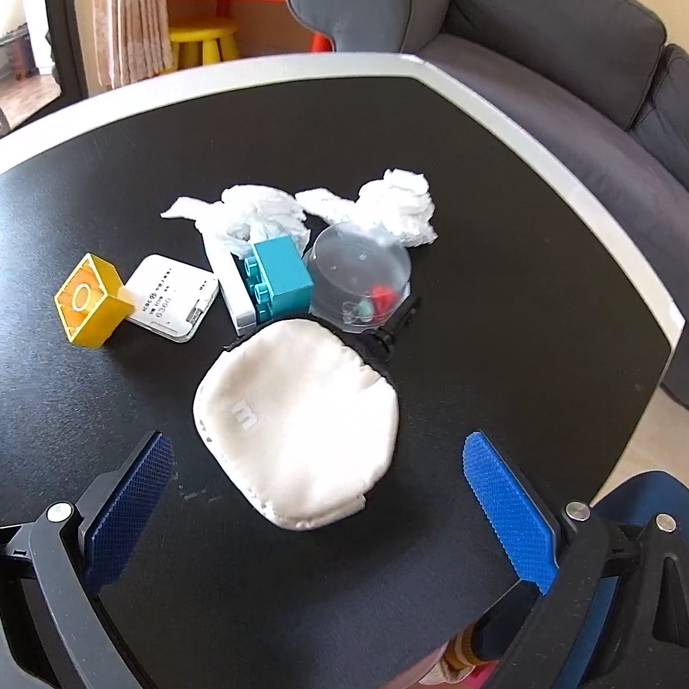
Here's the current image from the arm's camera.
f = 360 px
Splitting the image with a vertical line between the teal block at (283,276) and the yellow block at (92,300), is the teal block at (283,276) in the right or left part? Right
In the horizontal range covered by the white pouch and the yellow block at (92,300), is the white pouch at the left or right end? Right
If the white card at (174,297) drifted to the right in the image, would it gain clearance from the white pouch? No
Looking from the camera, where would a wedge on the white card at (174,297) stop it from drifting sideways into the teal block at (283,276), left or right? Right
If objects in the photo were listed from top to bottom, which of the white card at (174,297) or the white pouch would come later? The white pouch
